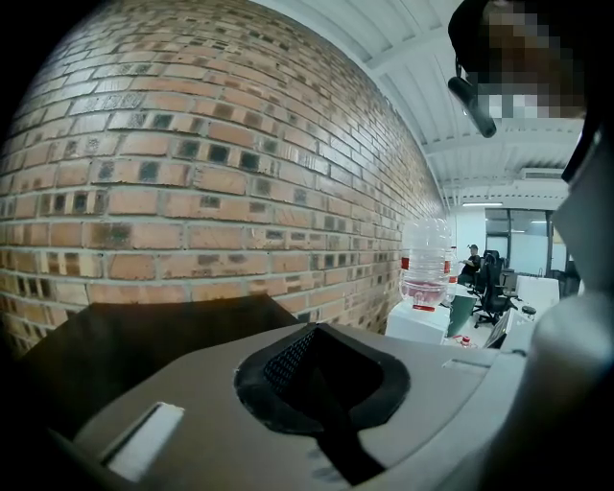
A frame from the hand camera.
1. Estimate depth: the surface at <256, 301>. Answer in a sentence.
The surface at <256, 301> lies at roughly 28.9 centimeters from the camera.
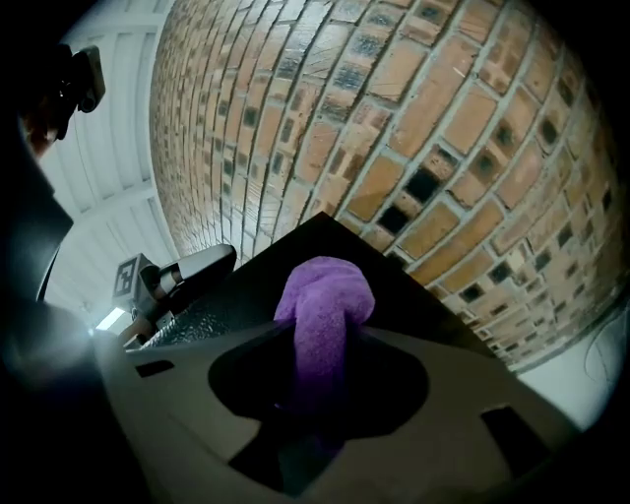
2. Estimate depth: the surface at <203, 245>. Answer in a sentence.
The surface at <203, 245> lies at roughly 76.7 centimeters from the camera.
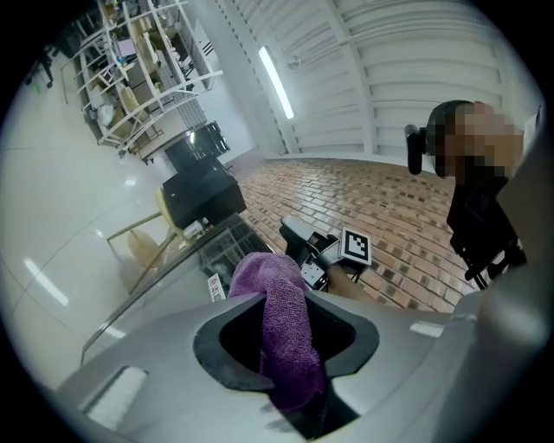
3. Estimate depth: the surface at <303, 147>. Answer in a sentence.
The surface at <303, 147> lies at roughly 244.4 centimeters from the camera.
